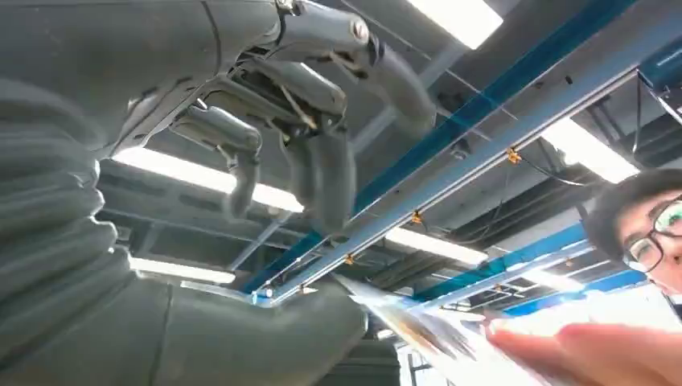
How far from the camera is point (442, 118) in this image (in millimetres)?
2217

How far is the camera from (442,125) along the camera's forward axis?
7.292 feet

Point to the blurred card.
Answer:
(419,326)
